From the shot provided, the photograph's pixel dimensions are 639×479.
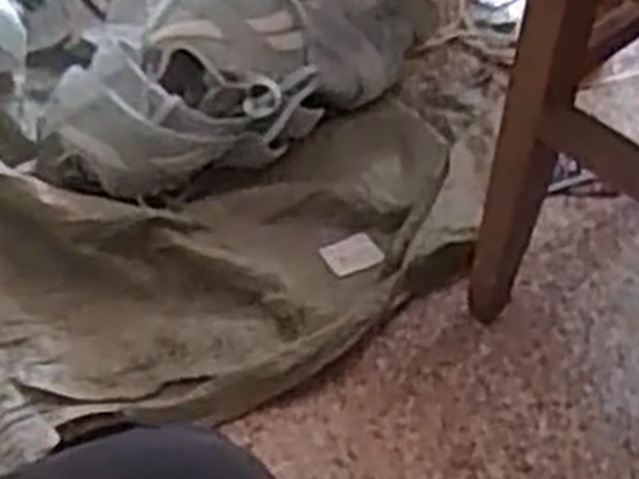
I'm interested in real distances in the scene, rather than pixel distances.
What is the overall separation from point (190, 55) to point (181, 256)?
180 mm

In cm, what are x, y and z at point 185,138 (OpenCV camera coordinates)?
(-11.7, -8.8, 103.1)

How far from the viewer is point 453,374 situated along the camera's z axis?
990mm

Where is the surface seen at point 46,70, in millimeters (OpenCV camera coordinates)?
(-287, -177, 1229)

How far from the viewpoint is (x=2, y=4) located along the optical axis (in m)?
1.137

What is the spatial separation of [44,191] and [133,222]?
0.293 feet

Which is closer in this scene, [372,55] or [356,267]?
[356,267]

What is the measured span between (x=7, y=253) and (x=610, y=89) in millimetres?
616

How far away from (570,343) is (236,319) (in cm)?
28.2

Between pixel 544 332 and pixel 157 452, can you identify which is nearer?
pixel 157 452

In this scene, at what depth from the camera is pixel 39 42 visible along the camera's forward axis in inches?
49.64

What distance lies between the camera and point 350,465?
0.935m

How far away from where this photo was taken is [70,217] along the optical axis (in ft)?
3.403

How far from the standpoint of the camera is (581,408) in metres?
0.973

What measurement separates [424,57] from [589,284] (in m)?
0.324

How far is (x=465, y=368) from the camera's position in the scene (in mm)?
992

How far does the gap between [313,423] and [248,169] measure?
269 mm

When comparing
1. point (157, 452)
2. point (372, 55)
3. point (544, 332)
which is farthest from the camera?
point (372, 55)

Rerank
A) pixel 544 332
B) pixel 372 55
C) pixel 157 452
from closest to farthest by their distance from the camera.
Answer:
pixel 157 452 → pixel 544 332 → pixel 372 55

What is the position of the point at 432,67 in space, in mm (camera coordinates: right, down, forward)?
(117, -178, 1232)

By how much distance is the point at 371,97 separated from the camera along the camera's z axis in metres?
1.163

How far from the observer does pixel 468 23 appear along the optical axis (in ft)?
4.162
